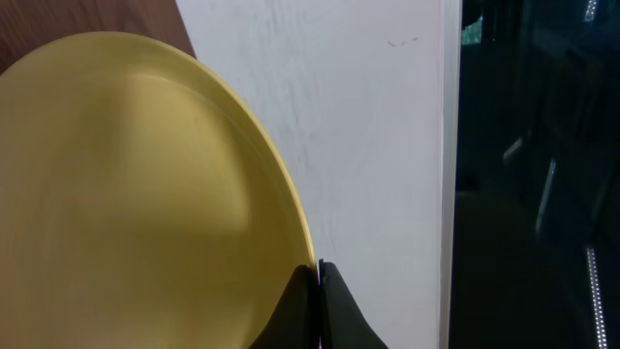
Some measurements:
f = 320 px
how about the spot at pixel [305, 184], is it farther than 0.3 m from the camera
Yes
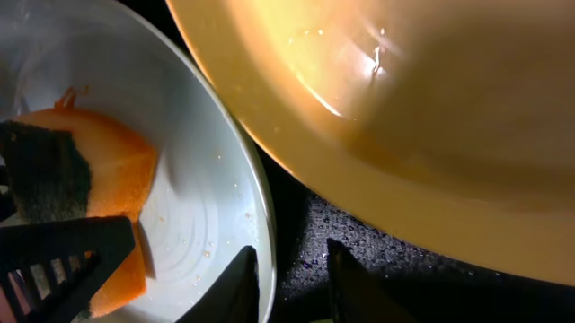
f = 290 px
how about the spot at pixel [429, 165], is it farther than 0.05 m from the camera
Yes
